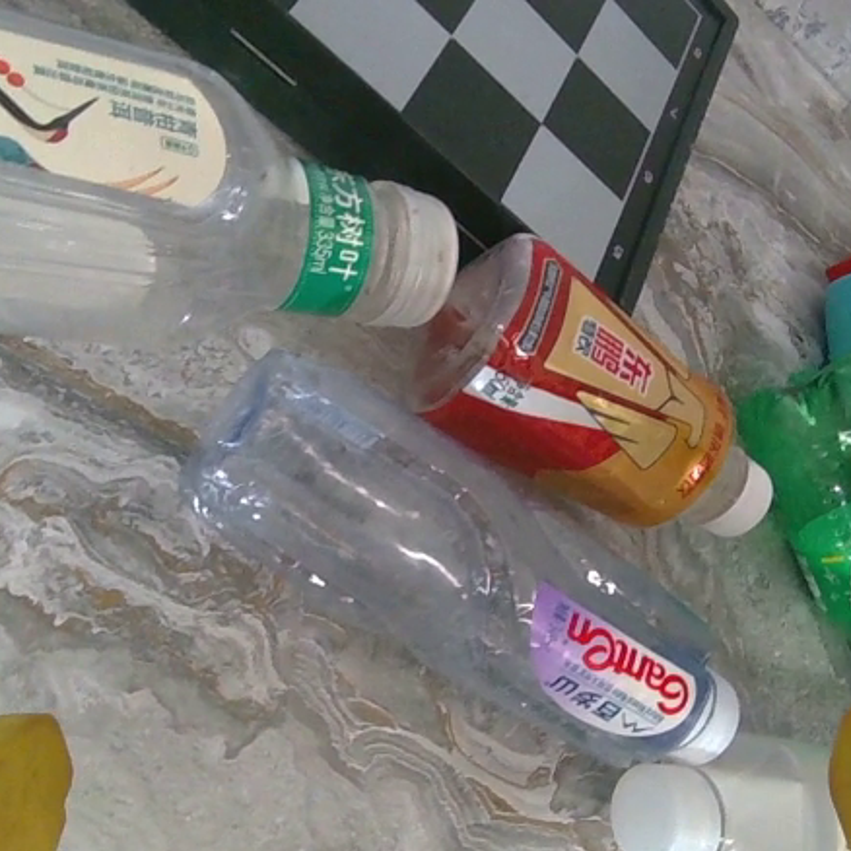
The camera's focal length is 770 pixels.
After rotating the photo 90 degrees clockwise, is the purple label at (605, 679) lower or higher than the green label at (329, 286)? Lower
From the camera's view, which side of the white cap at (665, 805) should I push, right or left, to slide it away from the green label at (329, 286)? Left
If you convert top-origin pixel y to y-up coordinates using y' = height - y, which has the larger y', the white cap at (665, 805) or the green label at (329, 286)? The green label
